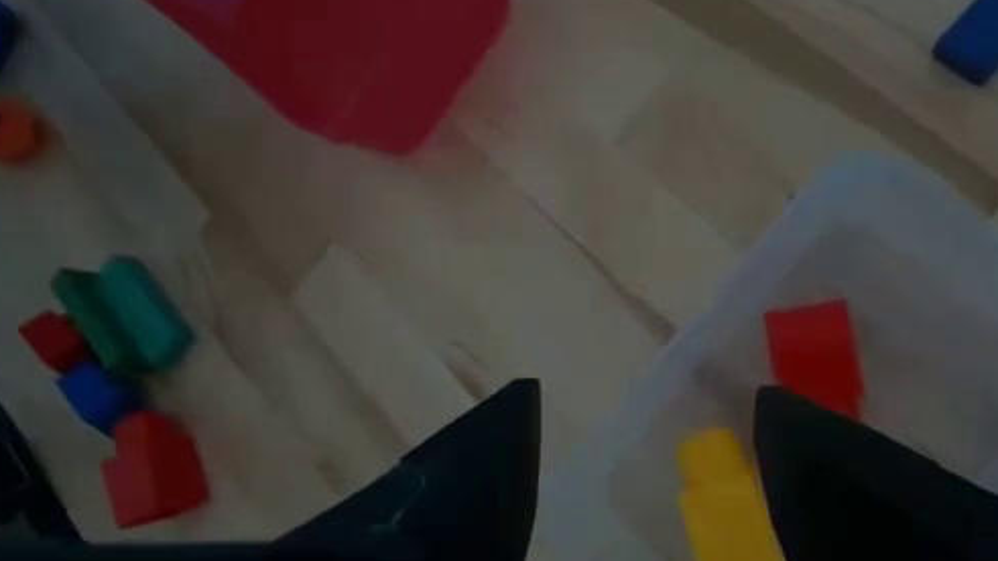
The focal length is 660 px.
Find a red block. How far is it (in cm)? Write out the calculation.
Location: (812, 354)
Opposite edges: (771, 370), (858, 356)
Size in pixels = √((858 − 771)² + (370 − 356)²) = 88 px
Physical size ≈ 3.3 cm
Depth = focal length × physical size ÷ size in pixels = 660 × 3.3 ÷ 88 = 24.8 cm
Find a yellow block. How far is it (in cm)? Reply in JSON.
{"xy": [720, 505], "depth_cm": 25.9}
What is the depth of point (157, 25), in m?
0.421
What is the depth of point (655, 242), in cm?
31.3
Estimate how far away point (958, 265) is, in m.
0.275
